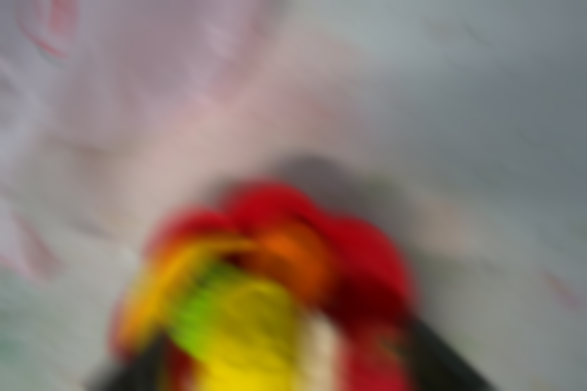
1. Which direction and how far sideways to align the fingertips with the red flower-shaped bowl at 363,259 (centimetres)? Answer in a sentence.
It comes to 6.4 centimetres to the right.
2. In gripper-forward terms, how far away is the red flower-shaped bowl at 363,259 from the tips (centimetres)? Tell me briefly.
10.2 centimetres forward.
